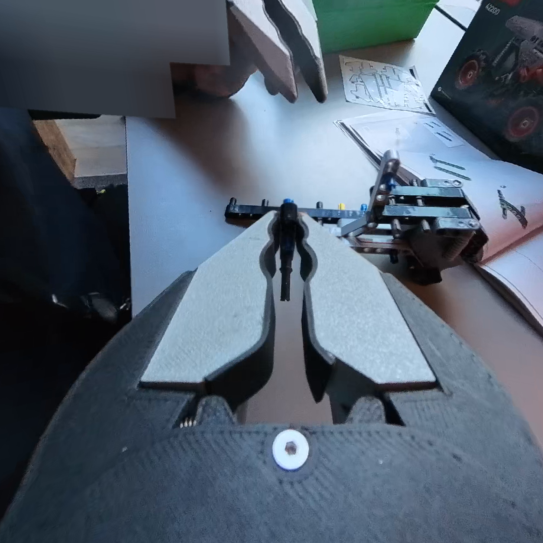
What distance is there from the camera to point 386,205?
16.5 centimetres

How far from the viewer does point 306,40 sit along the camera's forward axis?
0.182 m

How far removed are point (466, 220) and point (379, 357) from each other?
128mm

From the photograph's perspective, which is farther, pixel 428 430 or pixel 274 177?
pixel 274 177

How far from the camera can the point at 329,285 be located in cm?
9.0

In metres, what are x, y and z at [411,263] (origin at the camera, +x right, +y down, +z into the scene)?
(0.096, -0.006, 0.197)

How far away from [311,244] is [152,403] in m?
0.068

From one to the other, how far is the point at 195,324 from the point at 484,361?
7.53 inches

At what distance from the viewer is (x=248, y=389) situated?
0.076 metres

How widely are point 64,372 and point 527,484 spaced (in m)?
0.239

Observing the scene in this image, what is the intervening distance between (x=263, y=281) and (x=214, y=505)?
0.055m

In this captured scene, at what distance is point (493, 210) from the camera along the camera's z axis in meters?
0.218

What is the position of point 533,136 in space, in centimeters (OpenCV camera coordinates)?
(25.9, -13.4, 26.6)

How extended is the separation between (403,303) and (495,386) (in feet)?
0.090

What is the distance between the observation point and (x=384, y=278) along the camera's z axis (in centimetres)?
9.2

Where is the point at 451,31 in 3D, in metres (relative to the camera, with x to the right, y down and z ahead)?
(0.329, -0.438, 0.482)

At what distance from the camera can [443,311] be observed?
0.199m

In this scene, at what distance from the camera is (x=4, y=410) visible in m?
0.176

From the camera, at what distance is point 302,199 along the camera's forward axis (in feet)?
0.774
